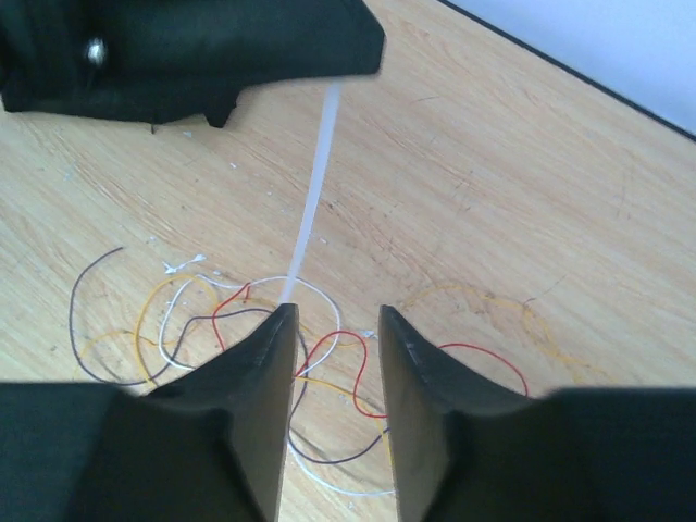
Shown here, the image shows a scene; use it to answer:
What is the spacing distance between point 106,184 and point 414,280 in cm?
33.7

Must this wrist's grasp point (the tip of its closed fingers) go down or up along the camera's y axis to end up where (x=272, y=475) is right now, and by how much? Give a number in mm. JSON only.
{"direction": "down", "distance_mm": 34}

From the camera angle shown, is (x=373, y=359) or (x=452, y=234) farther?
(x=452, y=234)

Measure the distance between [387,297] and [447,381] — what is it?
1.132ft

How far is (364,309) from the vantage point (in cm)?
41.9

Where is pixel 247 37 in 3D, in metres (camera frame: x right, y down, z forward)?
(-0.025, -0.055, 0.103)

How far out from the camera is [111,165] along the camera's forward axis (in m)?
0.451

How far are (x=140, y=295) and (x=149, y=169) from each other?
0.142 m

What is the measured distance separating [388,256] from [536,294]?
15.9cm

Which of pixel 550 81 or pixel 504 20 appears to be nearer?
pixel 550 81

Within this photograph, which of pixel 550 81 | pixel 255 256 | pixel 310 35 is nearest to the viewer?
pixel 310 35

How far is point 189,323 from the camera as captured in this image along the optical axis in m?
0.398

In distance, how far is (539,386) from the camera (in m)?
0.406

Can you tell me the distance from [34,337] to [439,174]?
1.427 feet

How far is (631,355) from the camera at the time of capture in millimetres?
426

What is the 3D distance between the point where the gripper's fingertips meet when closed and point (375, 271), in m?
0.288

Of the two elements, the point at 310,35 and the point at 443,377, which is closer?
the point at 443,377

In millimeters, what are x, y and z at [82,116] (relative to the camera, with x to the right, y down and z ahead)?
(-298, -163, 469)

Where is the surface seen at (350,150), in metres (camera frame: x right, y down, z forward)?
(0.000, -0.129, 0.488)

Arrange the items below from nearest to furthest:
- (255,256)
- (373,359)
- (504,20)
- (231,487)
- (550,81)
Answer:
1. (231,487)
2. (373,359)
3. (255,256)
4. (550,81)
5. (504,20)

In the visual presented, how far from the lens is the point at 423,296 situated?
1.410 feet

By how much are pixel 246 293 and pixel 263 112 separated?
0.221 m

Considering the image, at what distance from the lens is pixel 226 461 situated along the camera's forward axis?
6.7cm

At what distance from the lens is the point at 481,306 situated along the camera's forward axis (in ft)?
1.415

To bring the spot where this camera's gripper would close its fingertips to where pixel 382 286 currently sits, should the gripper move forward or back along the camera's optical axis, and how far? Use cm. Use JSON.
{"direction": "forward", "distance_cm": 28.1}

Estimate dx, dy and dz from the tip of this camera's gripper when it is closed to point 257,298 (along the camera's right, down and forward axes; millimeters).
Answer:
(-84, 16, 264)

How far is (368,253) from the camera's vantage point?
0.441 metres
